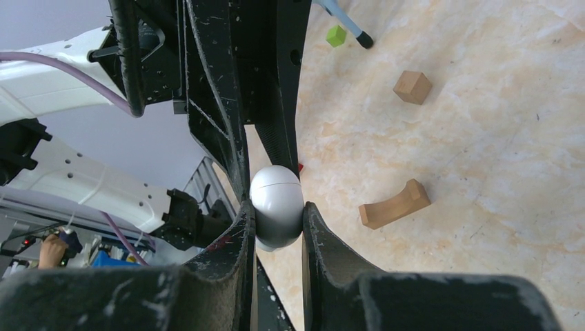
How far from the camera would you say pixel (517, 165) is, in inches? 11.0 inches, roughly.
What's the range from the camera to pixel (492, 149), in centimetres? Its depth is about 30.0 centimetres.
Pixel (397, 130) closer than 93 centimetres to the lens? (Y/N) Y.
